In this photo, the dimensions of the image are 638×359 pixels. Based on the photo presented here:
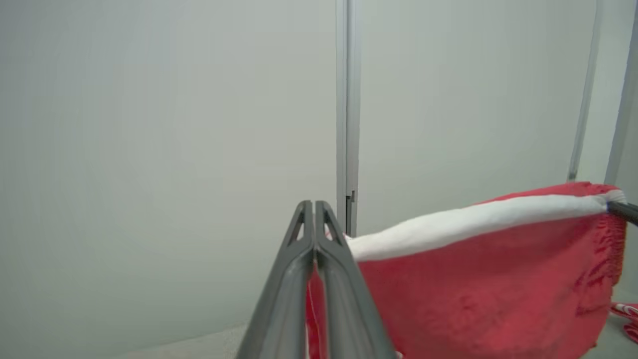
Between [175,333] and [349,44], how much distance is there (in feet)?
2.754

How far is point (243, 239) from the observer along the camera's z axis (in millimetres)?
608

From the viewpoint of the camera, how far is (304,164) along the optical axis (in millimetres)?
626

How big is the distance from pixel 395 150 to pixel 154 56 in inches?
24.35

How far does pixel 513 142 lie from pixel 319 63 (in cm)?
75.5

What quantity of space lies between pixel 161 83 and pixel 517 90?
3.475 ft

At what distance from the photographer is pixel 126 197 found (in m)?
0.506

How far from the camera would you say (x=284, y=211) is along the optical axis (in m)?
0.630

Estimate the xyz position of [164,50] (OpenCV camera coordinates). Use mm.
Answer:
(-309, -284, 476)

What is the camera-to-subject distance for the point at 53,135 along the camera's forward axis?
0.440 meters

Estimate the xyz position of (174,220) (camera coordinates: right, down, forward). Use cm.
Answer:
(-32.5, 6.5, 54.6)

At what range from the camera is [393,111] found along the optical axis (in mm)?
682

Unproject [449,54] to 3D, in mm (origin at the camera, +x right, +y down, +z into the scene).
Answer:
(380, -402, 698)

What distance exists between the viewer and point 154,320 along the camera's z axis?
1.870ft

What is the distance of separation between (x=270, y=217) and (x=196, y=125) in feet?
0.883

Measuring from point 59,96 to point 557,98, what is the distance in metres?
1.468

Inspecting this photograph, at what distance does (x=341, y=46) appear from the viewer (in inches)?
23.36

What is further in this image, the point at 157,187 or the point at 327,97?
the point at 327,97

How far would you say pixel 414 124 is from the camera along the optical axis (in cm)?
71.4

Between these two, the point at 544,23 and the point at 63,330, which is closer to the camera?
the point at 63,330
